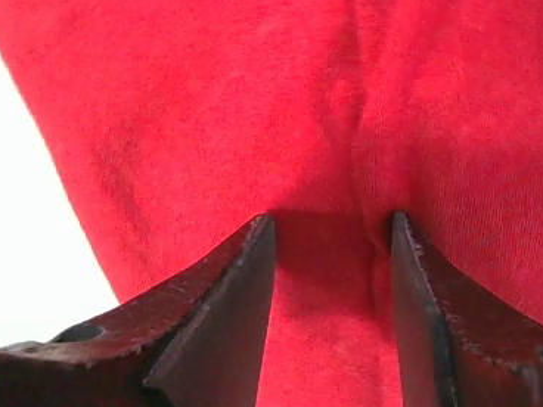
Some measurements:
[request] What's the z-distance of the red cloth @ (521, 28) from the camera?
[reply] 129 millimetres
[request] So is the red cloth left of the fingers, or right of them?
[reply] right
